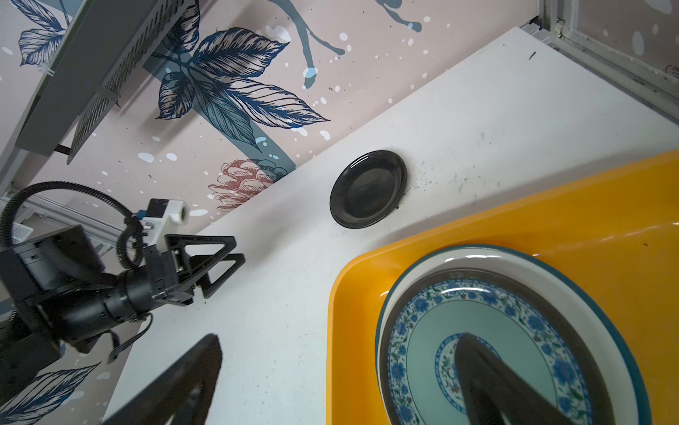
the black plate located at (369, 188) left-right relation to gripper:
Right.
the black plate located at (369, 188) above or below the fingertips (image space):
Above.
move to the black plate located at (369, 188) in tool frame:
Right: 5.9 cm, down: 7.4 cm and forward: 33.5 cm.
